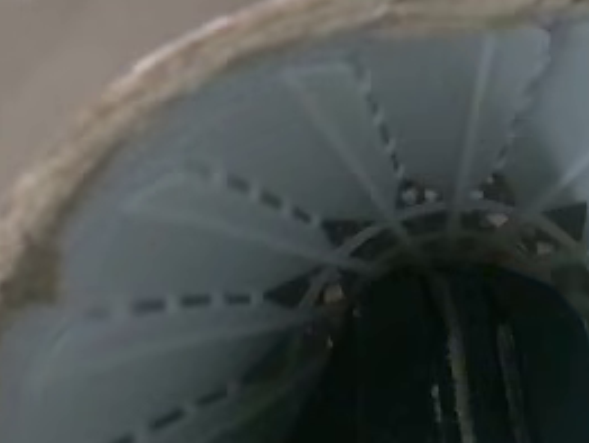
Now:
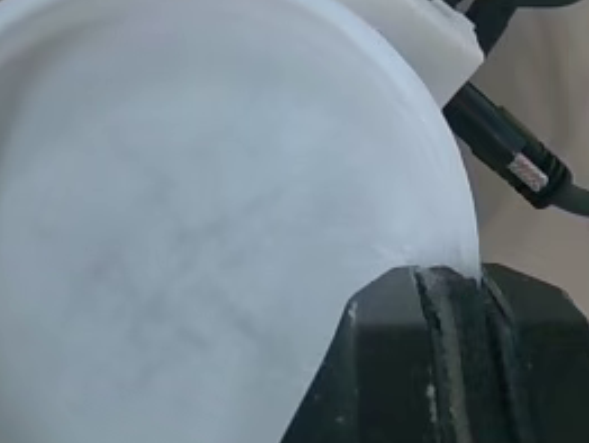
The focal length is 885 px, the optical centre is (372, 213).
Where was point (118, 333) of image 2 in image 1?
out of view
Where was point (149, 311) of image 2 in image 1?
out of view
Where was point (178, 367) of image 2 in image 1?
out of view
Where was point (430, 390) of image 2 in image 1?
on the gripper
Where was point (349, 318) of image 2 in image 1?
on the gripper
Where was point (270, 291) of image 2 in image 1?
out of view
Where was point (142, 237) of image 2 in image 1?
out of view
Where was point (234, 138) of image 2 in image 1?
out of view
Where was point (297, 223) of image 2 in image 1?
out of view
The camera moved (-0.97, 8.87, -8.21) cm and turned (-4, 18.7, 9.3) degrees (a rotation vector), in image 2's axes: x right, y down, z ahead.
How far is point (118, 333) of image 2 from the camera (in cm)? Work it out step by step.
Same point in image 1: out of view, so can't triangulate
Estimated depth: about 10.5 cm
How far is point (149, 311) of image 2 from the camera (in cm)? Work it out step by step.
Same point in image 1: out of view, so can't triangulate
Estimated depth: about 10.6 cm
